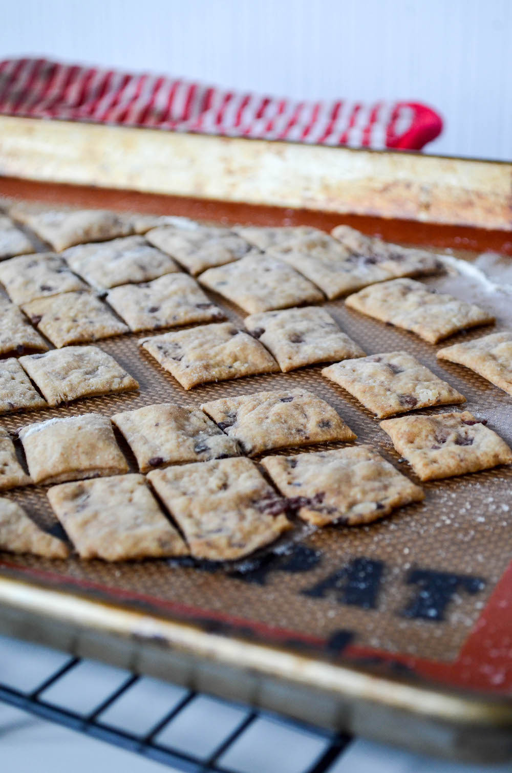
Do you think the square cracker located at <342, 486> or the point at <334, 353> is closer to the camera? square cracker located at <342, 486>
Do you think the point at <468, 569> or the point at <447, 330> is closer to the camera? point at <468, 569>
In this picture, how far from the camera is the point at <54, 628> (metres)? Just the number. 0.290
